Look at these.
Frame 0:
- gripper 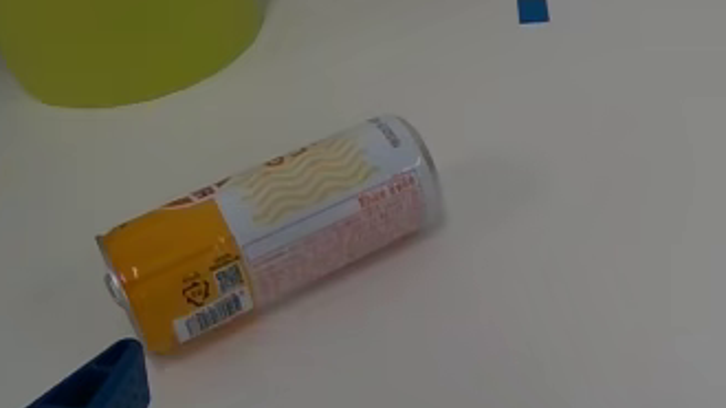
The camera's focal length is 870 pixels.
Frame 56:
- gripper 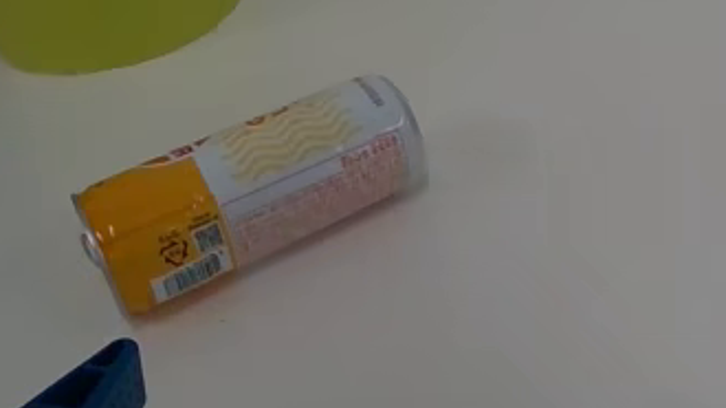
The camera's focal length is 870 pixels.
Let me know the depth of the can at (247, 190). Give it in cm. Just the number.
32.7
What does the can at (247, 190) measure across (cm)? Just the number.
5.4
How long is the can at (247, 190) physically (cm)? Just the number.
13.2
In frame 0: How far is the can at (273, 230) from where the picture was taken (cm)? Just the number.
33.4
